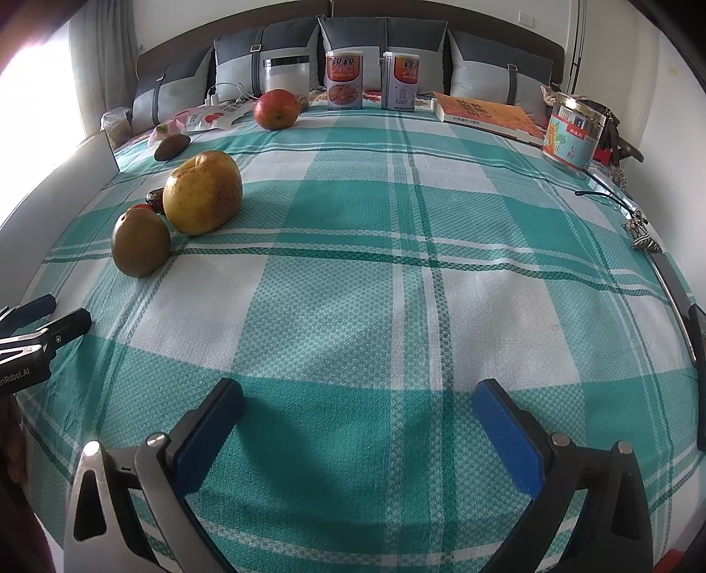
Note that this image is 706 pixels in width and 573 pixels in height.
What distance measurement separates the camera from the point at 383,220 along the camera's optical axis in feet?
0.593

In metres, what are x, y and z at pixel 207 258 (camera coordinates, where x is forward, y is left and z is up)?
(0.159, 0.099, 0.029)

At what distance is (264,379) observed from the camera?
0.112 metres

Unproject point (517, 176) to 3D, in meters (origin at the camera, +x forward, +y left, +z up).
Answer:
(0.247, -0.185, 0.146)

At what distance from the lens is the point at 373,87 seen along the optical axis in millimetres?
918

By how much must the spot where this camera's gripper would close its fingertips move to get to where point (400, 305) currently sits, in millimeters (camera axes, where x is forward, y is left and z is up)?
(7, -21, 35)

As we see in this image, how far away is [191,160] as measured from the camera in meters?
0.159

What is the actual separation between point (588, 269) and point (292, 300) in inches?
8.68

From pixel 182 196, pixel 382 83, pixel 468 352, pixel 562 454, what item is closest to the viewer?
pixel 562 454

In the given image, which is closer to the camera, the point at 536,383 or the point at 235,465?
the point at 235,465

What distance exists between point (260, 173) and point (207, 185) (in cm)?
9.7

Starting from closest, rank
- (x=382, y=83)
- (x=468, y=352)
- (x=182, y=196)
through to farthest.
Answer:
(x=468, y=352), (x=182, y=196), (x=382, y=83)

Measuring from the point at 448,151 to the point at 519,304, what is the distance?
0.226 m

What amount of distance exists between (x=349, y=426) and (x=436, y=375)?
44 mm

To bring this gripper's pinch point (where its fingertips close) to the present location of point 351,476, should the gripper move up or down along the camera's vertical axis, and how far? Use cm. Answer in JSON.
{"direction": "down", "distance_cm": 2.9}

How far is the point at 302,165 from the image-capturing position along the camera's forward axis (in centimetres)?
23.8

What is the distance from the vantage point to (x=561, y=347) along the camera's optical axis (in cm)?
11.9

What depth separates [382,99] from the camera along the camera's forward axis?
0.394 metres

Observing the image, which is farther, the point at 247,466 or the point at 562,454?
the point at 247,466

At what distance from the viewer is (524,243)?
17.1cm

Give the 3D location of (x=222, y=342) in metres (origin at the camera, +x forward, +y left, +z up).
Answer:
(0.122, 0.067, -0.019)

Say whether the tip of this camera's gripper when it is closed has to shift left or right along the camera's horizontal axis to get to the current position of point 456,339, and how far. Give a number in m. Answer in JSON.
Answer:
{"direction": "right", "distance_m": 0.047}

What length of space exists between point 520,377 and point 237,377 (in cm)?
13.3

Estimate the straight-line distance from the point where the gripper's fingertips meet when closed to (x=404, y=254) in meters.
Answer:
0.078

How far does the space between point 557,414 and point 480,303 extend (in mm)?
73

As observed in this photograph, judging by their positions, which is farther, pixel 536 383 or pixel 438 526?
pixel 536 383

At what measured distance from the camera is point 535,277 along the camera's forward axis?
15.0 centimetres
